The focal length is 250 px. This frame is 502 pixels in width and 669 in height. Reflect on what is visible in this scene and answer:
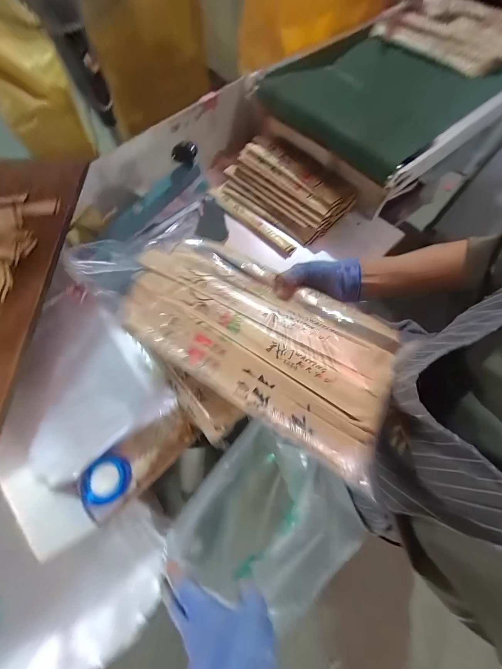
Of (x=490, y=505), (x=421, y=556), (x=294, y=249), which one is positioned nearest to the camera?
(x=490, y=505)

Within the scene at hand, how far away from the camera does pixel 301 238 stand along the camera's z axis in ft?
1.884

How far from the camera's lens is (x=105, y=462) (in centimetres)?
40.9

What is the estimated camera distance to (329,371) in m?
0.218

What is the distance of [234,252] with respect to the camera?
0.588 metres

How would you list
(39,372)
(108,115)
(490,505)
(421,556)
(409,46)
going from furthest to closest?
(409,46) → (108,115) → (39,372) → (421,556) → (490,505)

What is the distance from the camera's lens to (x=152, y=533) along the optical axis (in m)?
0.472

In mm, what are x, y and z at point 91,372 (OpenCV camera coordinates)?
(-278, 66, 437)

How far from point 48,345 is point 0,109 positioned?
1.361m

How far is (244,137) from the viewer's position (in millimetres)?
700

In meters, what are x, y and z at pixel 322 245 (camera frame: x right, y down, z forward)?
(0.163, -0.203, 0.569)

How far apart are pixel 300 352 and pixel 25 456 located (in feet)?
1.474

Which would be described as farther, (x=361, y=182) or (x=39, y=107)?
(x=39, y=107)

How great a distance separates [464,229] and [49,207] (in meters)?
1.326

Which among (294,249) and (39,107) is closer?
(294,249)

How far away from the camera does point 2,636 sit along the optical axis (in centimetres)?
43.7

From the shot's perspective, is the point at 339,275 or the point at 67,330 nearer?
the point at 339,275

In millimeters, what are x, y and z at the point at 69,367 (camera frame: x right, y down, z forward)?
(-319, 59, 440)

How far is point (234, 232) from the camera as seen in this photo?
1.964 ft

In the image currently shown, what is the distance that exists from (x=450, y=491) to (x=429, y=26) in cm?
145.5

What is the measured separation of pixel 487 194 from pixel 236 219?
898mm

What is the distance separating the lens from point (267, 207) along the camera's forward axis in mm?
609

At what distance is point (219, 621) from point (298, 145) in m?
0.906
